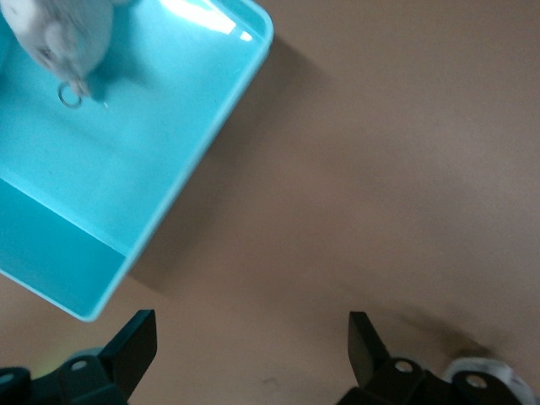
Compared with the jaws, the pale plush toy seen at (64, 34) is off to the left.
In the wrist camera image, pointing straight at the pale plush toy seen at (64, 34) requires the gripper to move up.
